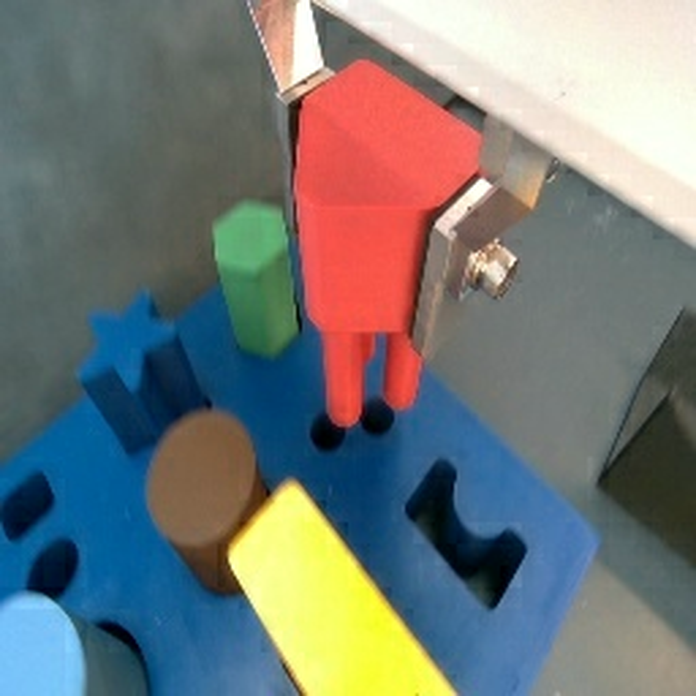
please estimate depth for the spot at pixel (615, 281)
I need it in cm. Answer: 33.7 cm.
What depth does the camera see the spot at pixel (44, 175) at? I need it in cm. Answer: 25.5 cm.
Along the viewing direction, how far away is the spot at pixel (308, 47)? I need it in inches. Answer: 5.5 in.
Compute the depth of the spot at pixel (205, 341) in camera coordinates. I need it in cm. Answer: 25.3 cm.
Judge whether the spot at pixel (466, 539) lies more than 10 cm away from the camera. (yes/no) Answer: Yes.
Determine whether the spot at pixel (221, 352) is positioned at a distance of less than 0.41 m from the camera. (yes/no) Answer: Yes.
